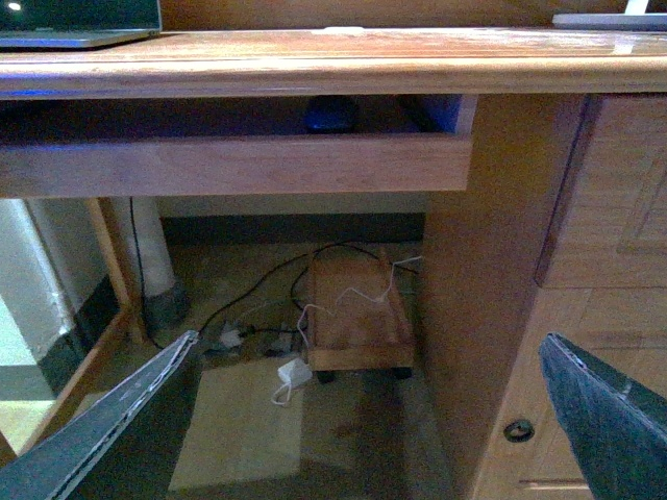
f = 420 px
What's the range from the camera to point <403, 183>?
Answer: approx. 14.1 inches
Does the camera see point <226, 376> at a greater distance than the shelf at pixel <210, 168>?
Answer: yes
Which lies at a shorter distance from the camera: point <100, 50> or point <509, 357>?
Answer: point <100, 50>
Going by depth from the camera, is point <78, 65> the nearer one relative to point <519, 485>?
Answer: yes
